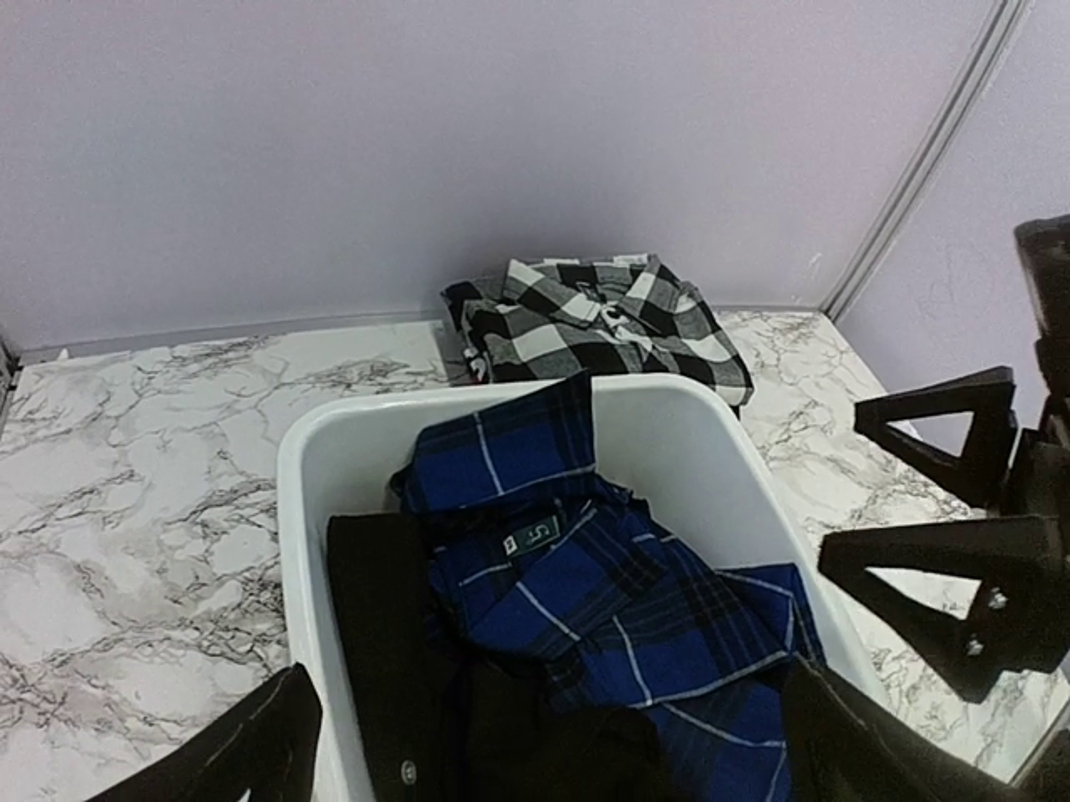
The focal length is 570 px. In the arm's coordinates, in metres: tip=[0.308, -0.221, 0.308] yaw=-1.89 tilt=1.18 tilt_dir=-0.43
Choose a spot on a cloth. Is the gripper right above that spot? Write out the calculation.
Cloth: pixel (559, 318)
Where the gripper would land: (454, 780)
Gap right in the image: about 0.060 m
Gap up in the image: about 0.370 m
Image right, in the arm's axes = (cos(yaw), sin(yaw)) = (cos(-1.89), sin(-1.89)) = (-0.314, -0.949)
Image up, in the arm's axes = (-sin(yaw), cos(yaw)) = (0.949, -0.314)
Move = gap right * image right + gap up * image up = 0.060 * (-0.314, -0.949) + 0.370 * (0.949, -0.314) = (0.332, -0.173) m
Goal = tip + move = (0.308, -0.221) + (0.332, -0.173) = (0.640, -0.394) m
Distance to move = sqrt(0.332^2 + (-0.173)^2) = 0.374 m
Lined up (within 0.02 m)? 0.374 >= 0.02, so no
